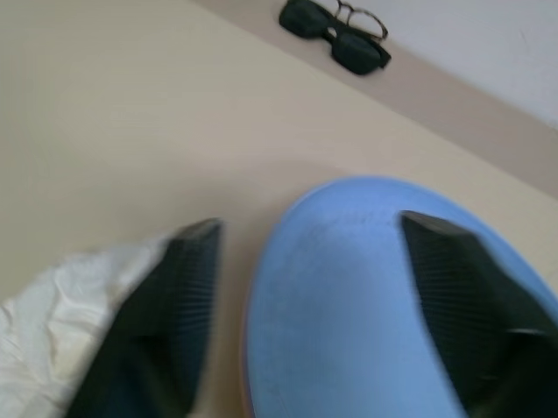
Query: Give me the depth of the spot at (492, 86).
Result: 50 centimeters
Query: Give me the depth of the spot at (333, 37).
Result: 41 centimeters
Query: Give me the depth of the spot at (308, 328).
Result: 16 centimeters
